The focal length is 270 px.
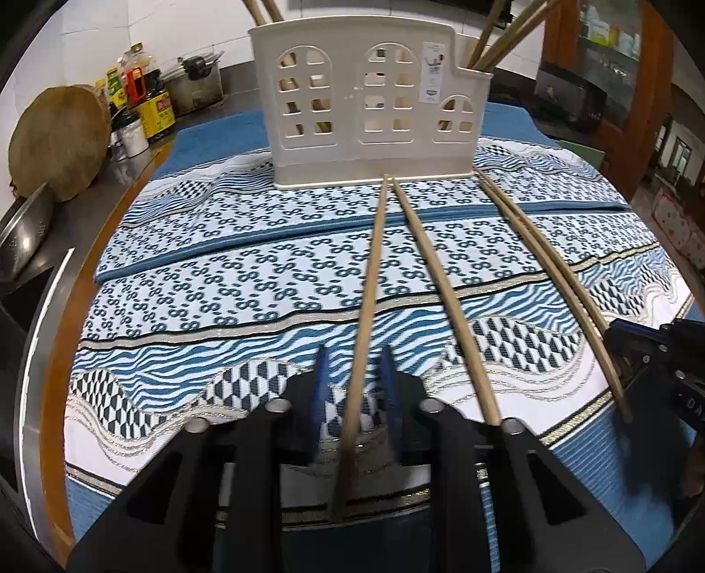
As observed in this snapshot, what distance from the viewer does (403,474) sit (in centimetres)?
9.4

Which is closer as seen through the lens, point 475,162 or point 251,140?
point 475,162

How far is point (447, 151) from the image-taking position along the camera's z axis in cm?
21.1

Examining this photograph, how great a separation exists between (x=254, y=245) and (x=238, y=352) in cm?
8.0

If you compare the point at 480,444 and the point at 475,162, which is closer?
the point at 480,444

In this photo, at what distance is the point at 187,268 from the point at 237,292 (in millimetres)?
51

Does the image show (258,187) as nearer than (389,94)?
No

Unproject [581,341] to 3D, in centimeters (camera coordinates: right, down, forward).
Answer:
(14.6, 3.7, 12.8)

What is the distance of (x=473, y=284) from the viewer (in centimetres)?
15.7

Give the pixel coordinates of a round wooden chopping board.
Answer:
(62,141)

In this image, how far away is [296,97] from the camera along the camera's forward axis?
0.522 ft

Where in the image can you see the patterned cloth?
[212,273]

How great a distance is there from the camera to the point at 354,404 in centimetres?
11.2

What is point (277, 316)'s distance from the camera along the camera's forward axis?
5.66 inches

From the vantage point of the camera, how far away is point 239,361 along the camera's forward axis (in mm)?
127

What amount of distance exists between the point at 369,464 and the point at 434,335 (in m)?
0.072

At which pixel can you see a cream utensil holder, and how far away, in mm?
(366, 110), 173 mm

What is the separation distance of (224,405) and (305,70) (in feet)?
0.693

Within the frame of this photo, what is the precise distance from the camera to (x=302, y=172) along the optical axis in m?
0.210

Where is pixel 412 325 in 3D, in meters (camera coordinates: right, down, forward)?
(0.030, 0.021, 0.139)
